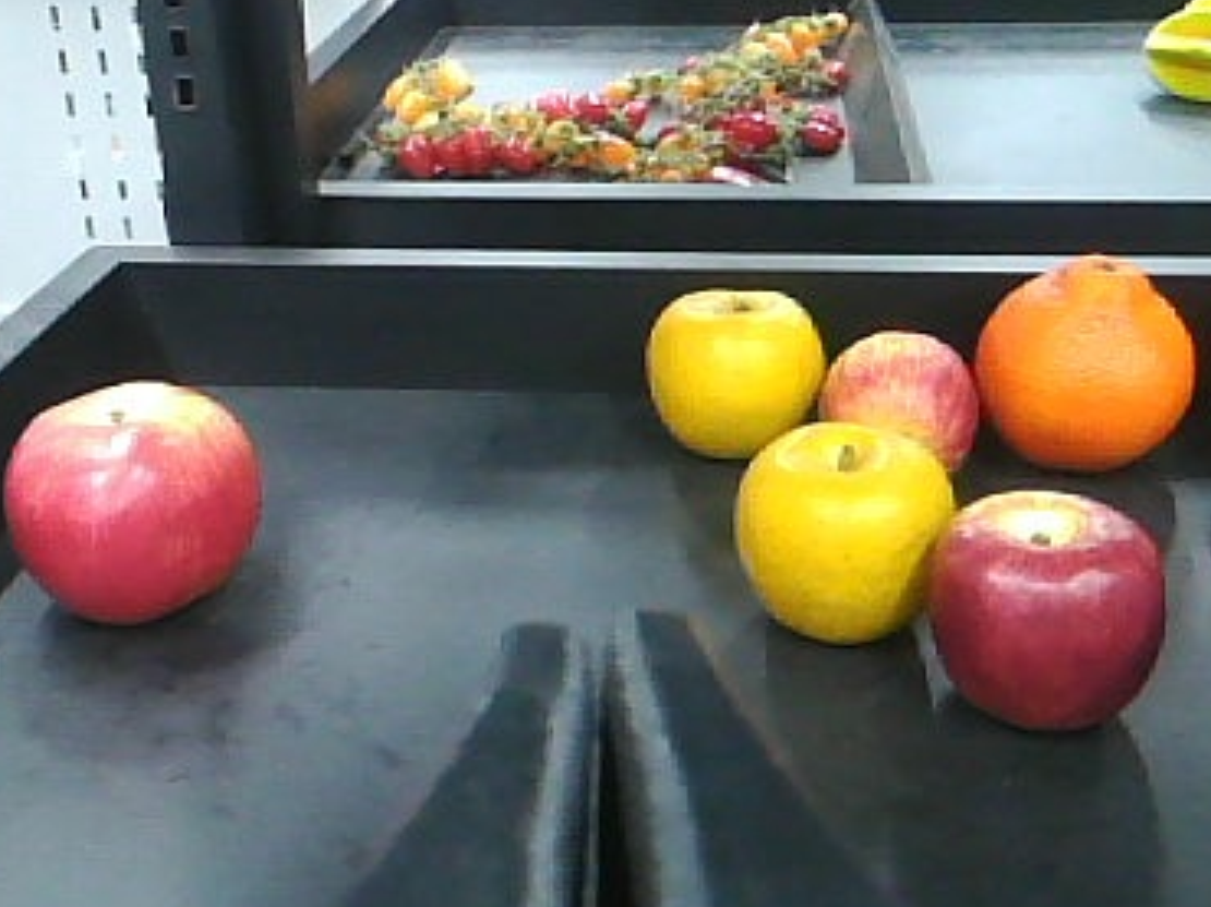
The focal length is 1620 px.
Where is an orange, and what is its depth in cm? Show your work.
Location: (1081, 351)
Opposite edges: (991, 415), (1181, 320)
Span in pixels = sqrt((1181 - 991)^2 + (415 - 320)^2) = 212 px
True span: about 9.3 cm
Depth = focal length * true span / span in pixels = 1620 * 9.3 / 212 = 71.1 cm
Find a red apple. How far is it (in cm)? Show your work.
Location: (135, 476)
Opposite edges: (15, 546), (257, 455)
Span in pixels = sqrt((257 - 15)^2 + (546 - 455)^2) = 259 px
True span: about 9.5 cm
Depth = focal length * true span / span in pixels = 1620 * 9.5 / 259 = 59.4 cm
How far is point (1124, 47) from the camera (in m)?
1.46
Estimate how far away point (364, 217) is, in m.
0.93
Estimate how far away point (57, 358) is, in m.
0.76
